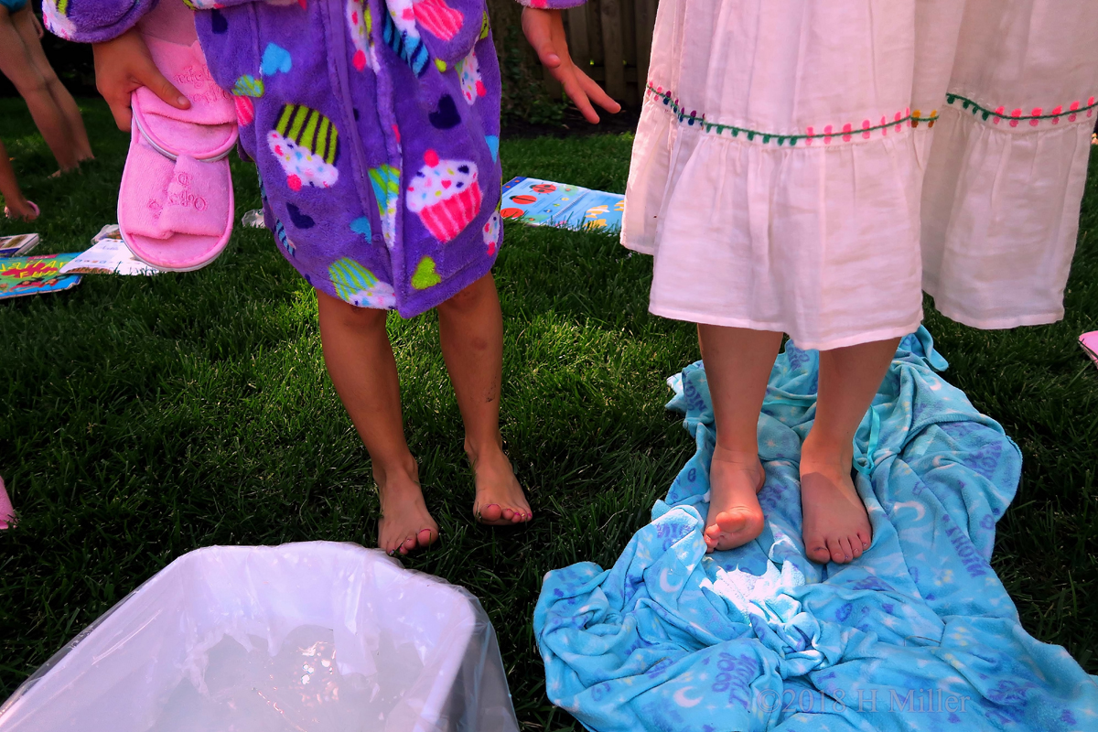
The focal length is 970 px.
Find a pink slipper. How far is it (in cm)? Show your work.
Pixel: (177, 166)
Endpoints: (174, 269), (187, 45)
Size in pixels = √((187 − 174)² + (269 − 45)²) = 224 px
True size ≈ 20.0 cm
Distance = focal length × true size / size in pixels = 970 × 20.0 / 224 = 86.6 cm
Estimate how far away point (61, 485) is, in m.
1.09
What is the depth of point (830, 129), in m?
0.82
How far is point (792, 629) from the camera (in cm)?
90.9
